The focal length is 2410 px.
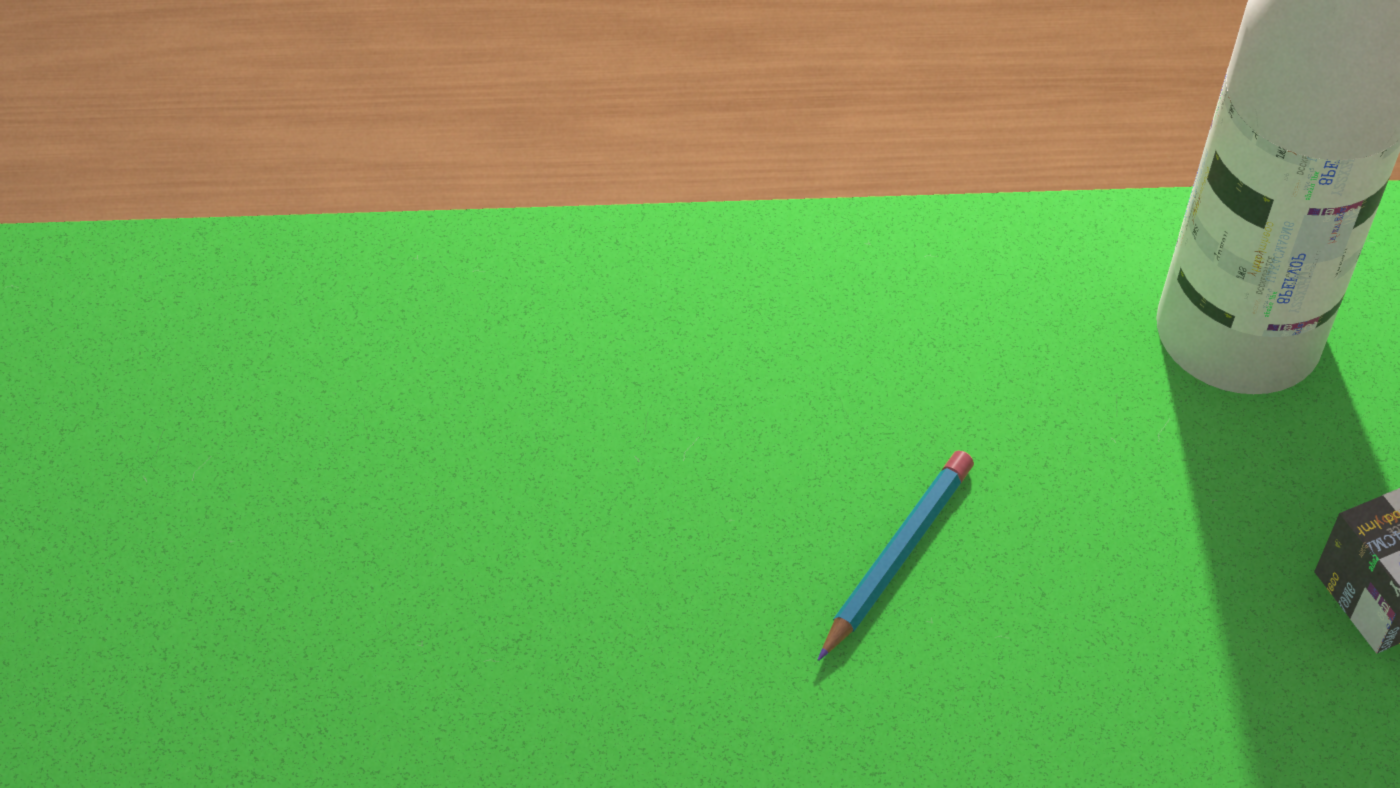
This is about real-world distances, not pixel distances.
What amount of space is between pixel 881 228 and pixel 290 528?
313mm

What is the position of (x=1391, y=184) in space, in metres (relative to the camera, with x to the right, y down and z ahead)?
(0.333, -0.101, 1.161)

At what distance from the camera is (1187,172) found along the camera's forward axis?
2.03 meters

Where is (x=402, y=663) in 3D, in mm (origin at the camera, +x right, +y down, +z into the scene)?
(-120, 108, 971)

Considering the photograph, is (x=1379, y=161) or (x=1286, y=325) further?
(x=1286, y=325)

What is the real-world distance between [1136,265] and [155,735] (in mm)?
491

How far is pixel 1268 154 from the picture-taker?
96.8 cm

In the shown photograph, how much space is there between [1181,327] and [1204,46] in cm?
111.8

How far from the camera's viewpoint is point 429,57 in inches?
81.88

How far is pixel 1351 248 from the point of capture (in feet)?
3.32

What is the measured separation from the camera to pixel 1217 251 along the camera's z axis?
1023mm

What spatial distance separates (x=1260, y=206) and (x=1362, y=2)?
106mm

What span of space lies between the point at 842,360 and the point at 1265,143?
0.707 feet

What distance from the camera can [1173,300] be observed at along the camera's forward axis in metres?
1.07

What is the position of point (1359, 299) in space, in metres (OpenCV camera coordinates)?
(0.304, -0.044, 1.114)

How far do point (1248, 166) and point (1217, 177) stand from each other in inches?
0.94

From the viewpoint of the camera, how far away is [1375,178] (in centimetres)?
97.7

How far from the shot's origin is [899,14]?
2.14 meters

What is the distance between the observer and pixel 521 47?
6.864ft

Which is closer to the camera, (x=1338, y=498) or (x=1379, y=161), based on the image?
(x=1379, y=161)
